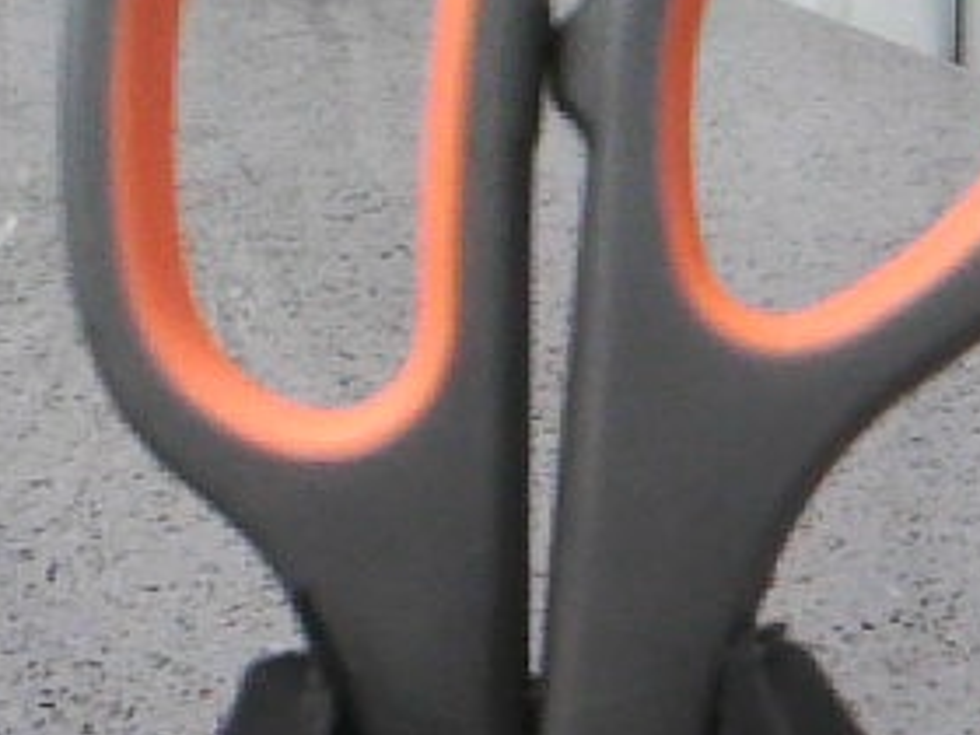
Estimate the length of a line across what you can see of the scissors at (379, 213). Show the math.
Real span ≈ 6.0 cm
Endpoints: (64, 84), (873, 416)
Span in the image = √((873 - 64)² + (416 - 84)²) = 874 px
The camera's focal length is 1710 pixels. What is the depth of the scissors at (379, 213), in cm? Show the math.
Depth = focal length · real span / span in the image = 1710 · 6.0 / 874 = 11.7 cm
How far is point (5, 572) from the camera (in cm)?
33.8
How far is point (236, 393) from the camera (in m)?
0.11
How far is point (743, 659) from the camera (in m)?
0.11
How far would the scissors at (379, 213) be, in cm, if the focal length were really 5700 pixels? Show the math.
Depth = focal length · real span / span in the image = 5700 · 6.0 / 874 = 39.1 cm
